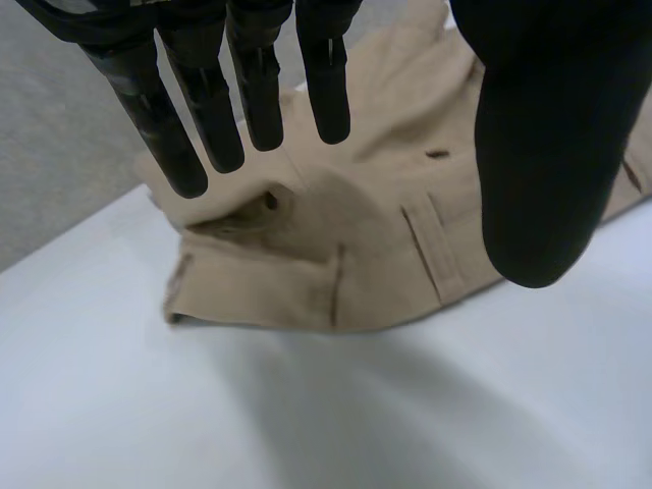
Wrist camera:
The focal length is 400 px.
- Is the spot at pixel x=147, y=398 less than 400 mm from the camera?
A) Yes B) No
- A
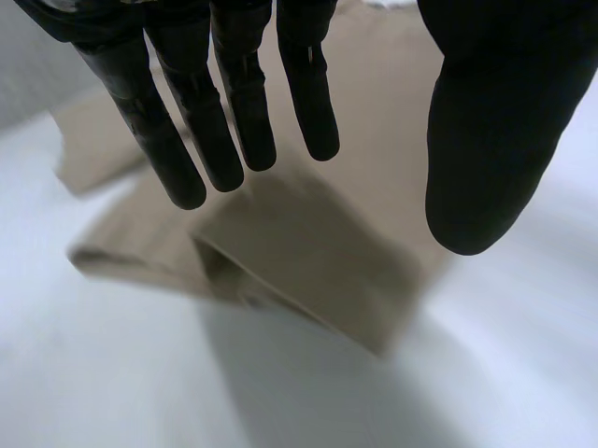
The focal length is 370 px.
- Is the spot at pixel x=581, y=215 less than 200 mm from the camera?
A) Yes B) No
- B
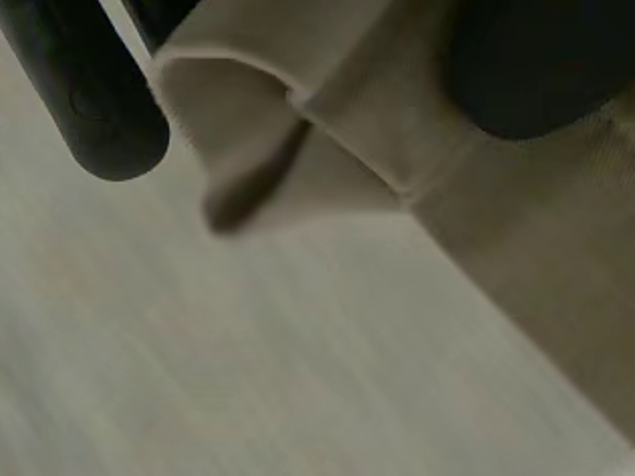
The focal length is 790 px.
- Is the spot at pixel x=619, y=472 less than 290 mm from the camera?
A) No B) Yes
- A
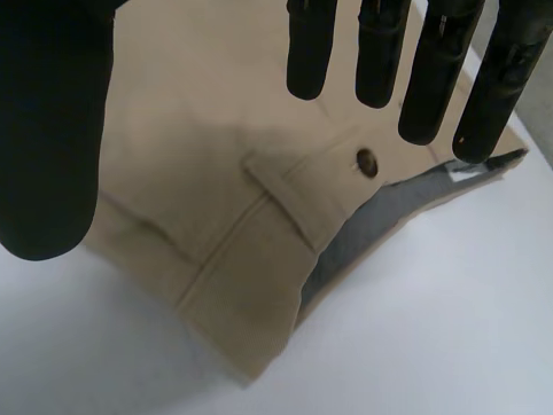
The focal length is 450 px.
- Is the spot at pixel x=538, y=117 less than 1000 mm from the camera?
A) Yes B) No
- A
